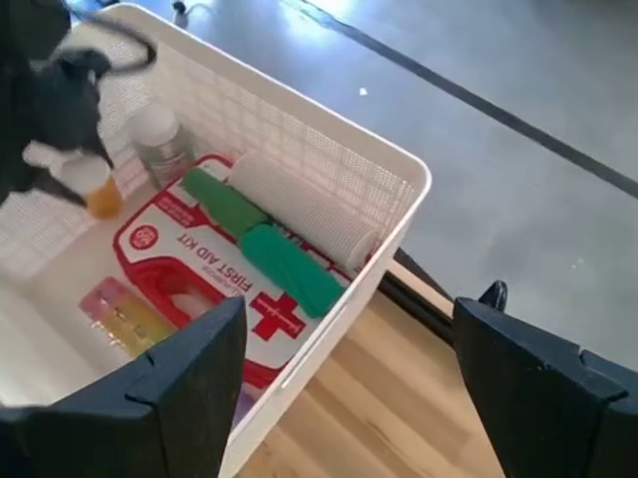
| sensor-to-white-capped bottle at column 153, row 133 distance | 52 centimetres. |
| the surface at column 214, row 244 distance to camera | 45 centimetres. |
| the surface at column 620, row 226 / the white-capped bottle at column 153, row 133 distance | 165 centimetres. |
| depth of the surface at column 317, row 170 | 42 centimetres. |
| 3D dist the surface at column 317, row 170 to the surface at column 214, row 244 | 13 centimetres. |
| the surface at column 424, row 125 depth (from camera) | 181 centimetres. |
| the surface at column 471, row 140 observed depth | 176 centimetres. |
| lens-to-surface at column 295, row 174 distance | 45 centimetres. |
